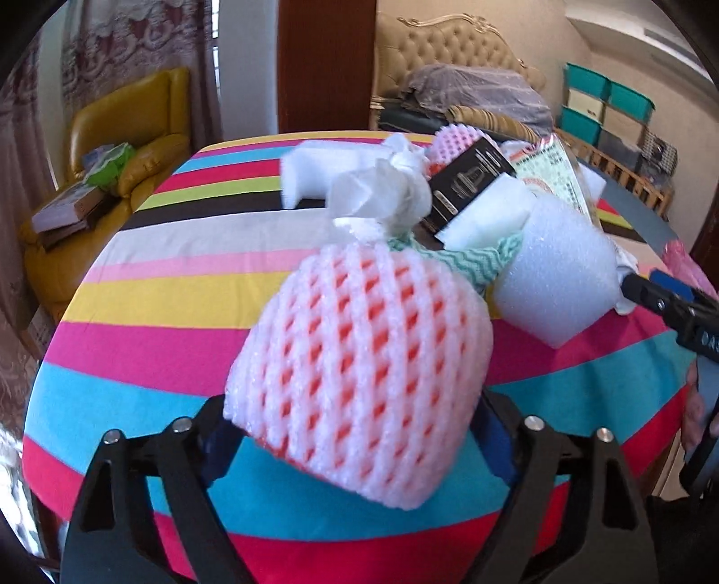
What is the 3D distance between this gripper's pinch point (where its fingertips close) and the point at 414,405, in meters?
0.063

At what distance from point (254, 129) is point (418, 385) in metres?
1.565

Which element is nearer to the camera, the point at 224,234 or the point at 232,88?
the point at 224,234

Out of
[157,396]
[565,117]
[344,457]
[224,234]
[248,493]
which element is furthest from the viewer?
[565,117]

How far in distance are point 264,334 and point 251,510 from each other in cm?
8.7

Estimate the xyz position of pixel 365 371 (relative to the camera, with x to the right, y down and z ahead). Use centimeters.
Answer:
(0.1, 1.9, 6.9)

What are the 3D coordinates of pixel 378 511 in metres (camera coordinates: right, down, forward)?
(0.008, 0.093, 0.093)

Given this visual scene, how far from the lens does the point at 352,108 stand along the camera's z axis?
651mm

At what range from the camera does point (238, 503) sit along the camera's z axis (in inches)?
3.56

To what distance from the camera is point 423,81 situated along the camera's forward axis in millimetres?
1260

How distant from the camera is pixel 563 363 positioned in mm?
143

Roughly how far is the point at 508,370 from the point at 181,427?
0.160 metres

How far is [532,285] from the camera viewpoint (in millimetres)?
129

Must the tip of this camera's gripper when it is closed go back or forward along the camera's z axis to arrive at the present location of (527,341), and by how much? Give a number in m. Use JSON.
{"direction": "forward", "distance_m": 0.025}

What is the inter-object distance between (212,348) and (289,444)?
10.1 centimetres

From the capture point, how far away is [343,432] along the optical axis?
0.066 meters

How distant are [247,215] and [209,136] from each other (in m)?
1.566

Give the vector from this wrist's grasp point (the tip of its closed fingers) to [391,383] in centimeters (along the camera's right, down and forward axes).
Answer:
(0.8, -1.2, -6.2)

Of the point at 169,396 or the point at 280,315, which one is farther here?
the point at 169,396

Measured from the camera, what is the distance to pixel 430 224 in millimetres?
187

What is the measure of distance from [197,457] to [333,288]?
0.218 ft

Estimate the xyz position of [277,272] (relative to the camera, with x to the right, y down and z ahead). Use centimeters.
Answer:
(-5.6, -1.6, 18.4)

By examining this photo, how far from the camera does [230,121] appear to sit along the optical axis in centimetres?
113.4

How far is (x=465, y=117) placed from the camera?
1101 millimetres

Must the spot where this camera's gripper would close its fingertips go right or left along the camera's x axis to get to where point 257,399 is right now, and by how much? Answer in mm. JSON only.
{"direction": "left", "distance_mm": 29}

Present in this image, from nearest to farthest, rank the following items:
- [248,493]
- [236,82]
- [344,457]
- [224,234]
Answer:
[344,457], [248,493], [224,234], [236,82]

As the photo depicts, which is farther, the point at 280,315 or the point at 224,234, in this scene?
the point at 224,234
